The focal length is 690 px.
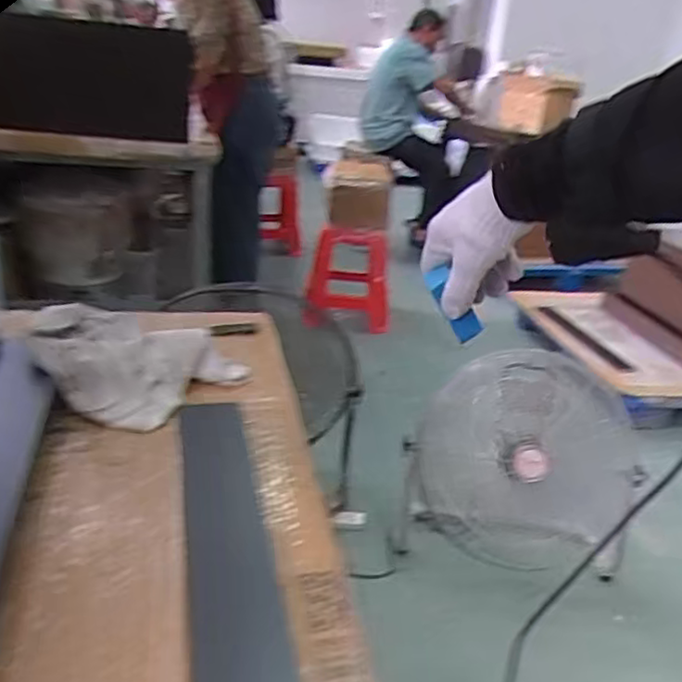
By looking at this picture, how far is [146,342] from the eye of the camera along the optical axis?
2.202 feet

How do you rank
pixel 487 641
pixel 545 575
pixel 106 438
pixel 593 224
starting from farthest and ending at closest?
pixel 545 575, pixel 487 641, pixel 106 438, pixel 593 224

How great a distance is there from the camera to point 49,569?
1.551 feet

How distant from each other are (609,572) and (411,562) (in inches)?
17.93

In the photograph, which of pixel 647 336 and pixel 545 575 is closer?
pixel 545 575

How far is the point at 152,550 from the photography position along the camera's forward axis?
19.15 inches

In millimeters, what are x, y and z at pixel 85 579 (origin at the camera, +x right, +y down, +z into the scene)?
(-173, 162, 466)

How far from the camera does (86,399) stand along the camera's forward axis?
0.623 metres

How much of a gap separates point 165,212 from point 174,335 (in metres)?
2.147

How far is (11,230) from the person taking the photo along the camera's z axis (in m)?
1.813

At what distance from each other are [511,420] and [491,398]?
70mm

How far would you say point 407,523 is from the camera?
163.9 centimetres

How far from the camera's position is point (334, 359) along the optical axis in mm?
1710

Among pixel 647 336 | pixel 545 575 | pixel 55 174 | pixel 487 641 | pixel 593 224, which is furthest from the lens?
pixel 647 336

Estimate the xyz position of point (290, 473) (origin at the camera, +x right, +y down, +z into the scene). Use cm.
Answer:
(-4.3, 11.3, 58.1)

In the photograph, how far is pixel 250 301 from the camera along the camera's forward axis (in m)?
1.509

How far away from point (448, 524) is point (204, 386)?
43.57 inches

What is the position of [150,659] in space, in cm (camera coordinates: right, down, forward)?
(-11.2, 18.7, 40.2)

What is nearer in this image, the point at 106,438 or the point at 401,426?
the point at 106,438

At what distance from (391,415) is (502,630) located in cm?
83.1

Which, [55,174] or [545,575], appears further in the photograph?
[55,174]

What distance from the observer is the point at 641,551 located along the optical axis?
1.612 m

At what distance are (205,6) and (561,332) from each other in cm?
165.0
